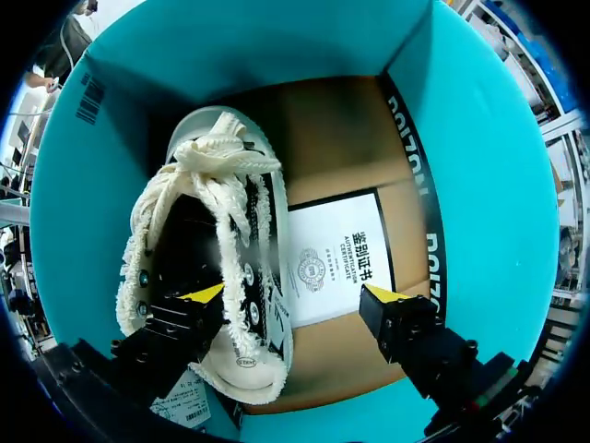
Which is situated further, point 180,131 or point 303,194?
point 303,194

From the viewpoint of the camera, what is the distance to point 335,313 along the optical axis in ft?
0.570

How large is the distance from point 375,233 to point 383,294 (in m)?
0.094

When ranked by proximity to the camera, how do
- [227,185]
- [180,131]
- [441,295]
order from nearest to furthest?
[227,185], [180,131], [441,295]

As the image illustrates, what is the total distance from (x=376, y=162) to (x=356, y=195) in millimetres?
42

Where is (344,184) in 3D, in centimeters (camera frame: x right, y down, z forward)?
(4.5, -3.3, 18.1)

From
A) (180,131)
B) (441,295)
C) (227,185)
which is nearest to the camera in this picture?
(227,185)

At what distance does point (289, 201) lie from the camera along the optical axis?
0.179m

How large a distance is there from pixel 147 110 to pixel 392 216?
0.924 feet

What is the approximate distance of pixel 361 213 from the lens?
0.180m

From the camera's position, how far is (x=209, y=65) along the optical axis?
120mm

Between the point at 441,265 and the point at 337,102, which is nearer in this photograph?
the point at 441,265

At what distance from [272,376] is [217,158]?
0.573 ft

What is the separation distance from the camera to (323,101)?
0.603 ft

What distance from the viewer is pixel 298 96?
18.3 centimetres

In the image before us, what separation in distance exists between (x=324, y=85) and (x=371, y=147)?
0.092 meters

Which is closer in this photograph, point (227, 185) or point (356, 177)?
point (227, 185)

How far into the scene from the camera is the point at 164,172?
9.7cm

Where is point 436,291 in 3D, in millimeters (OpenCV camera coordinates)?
(150, 77, 158)

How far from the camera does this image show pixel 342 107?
0.184 metres

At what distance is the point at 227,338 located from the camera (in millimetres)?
135

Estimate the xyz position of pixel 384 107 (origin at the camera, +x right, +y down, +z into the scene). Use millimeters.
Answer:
(103, -131, 184)

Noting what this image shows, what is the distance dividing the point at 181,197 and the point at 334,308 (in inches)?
6.40
